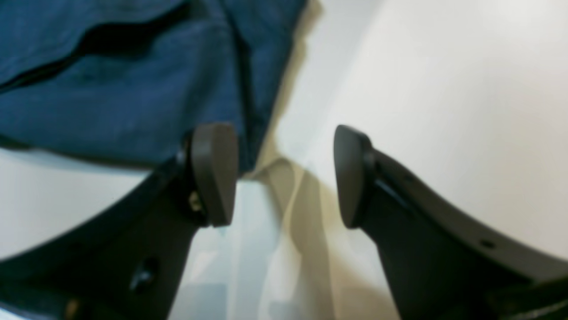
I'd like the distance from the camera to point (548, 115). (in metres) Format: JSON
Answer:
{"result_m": 0.142}
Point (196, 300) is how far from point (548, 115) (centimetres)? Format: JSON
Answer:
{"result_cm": 23.4}
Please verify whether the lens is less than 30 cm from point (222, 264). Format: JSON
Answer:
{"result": true}
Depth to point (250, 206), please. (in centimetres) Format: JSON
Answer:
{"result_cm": 14.0}
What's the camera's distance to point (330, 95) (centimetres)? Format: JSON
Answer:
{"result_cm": 13.8}
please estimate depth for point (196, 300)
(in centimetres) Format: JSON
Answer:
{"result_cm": 14.0}
